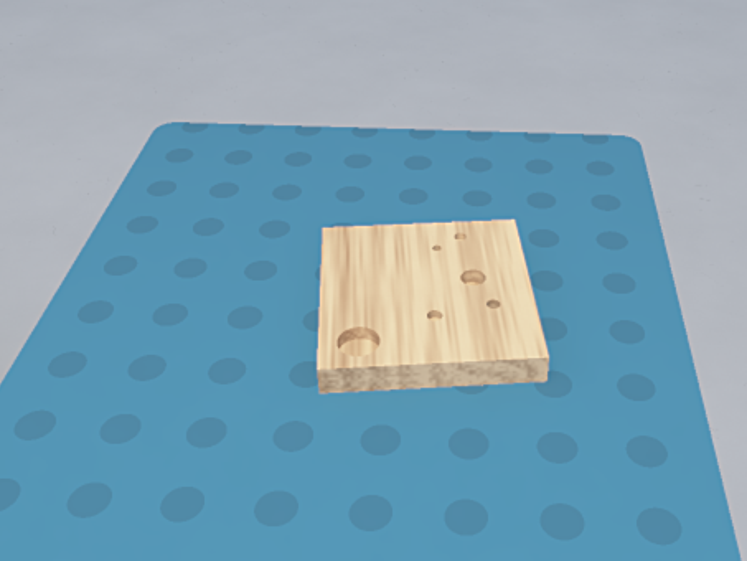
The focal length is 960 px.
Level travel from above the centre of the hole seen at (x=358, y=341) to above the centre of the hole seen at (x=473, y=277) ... 6.9 centimeters
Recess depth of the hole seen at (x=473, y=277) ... 0.8 centimeters
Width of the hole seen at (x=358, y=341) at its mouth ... 1.9 centimeters
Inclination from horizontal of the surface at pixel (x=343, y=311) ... 0°
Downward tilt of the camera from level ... 39°
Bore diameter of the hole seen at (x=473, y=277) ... 1.2 centimeters
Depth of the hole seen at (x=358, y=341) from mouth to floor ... 0.7 centimeters
